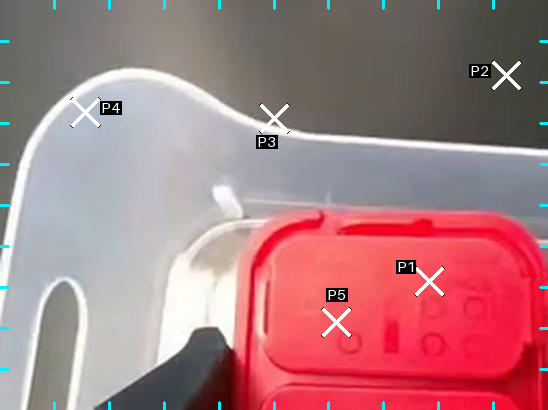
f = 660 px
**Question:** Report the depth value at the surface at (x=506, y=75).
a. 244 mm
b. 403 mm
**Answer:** a.

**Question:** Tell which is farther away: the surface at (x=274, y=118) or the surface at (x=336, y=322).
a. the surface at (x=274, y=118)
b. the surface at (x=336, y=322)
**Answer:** a.

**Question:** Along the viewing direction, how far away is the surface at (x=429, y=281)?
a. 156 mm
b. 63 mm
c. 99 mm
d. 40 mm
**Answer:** c.

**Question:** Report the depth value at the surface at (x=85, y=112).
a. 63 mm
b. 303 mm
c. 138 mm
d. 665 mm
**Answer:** c.

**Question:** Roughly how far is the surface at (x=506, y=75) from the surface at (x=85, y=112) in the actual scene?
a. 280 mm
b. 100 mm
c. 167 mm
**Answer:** c.

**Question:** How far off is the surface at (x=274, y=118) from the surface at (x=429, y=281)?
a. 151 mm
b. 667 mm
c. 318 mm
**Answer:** a.

